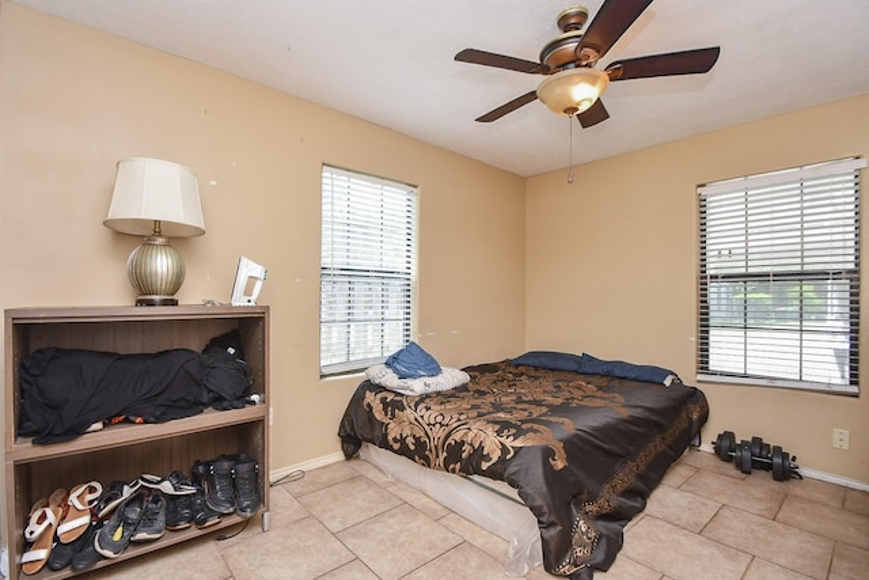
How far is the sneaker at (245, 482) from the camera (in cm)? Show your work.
Edges: (245, 455), (248, 517)
Physical size across the line of sight ≈ 29.6 cm
Size in pixels = √((248 - 245)² + (517 - 455)²) = 62 px
Focal length ≈ 400 px
Distance = focal length · physical size / size in pixels = 400 · 29.6 / 62 = 191.0 cm
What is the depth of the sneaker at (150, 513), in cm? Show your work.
Edges: (156, 490), (137, 542)
Physical size across the line of sight ≈ 23.3 cm
Size in pixels = √((156 - 137)² + (542 - 490)²) = 55 px
Distance = focal length · physical size / size in pixels = 400 · 23.3 / 55 = 169.5 cm
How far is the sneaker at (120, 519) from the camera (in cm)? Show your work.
Edges: (145, 490), (101, 555)
Physical size across the line of sight ≈ 31.4 cm
Size in pixels = √((145 - 101)² + (555 - 490)²) = 78 px
Distance = focal length · physical size / size in pixels = 400 · 31.4 / 78 = 161.0 cm
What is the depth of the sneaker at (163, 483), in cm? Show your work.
Edges: (138, 483), (192, 483)
Physical size across the line of sight ≈ 24.5 cm
Size in pixels = 192 - 138 = 54 px
Distance = focal length · physical size / size in pixels = 400 · 24.5 / 54 = 181.5 cm
